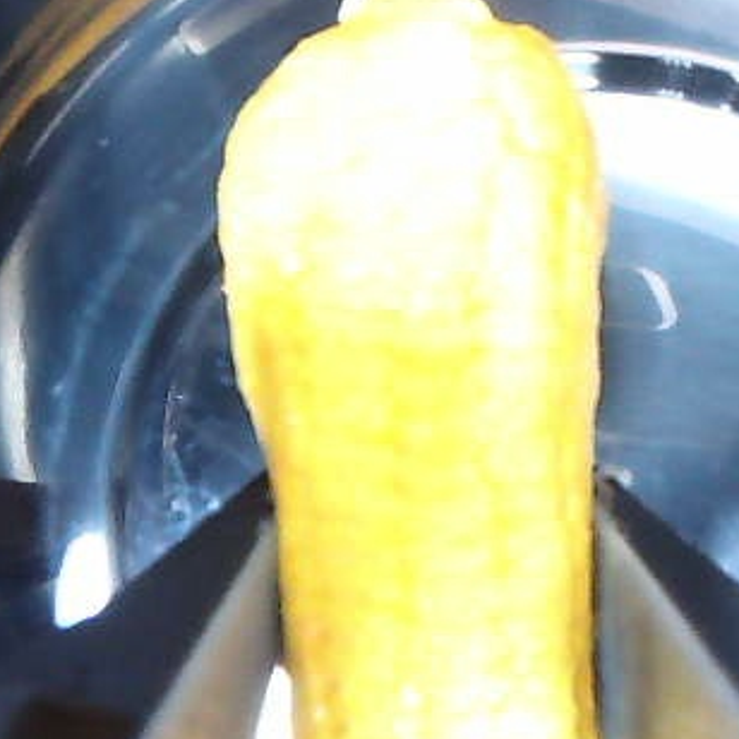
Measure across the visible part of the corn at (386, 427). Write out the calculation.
Physical span ≈ 3.3 cm
Opposite edges: (258, 430), (594, 423)
Apparent span = √((594 − 258)² + (430 − 423)²) = 336 px
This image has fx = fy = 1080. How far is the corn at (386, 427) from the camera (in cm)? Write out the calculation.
Distance = focal length × physical span ÷ apparent span = 1080 × 3.3 ÷ 336 = 10.6 cm
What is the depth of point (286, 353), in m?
0.099
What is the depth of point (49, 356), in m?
0.160
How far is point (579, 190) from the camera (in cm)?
10.1
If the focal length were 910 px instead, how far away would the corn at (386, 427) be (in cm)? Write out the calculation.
Distance = focal length × physical span ÷ apparent span = 910 × 3.3 ÷ 336 = 8.9 cm
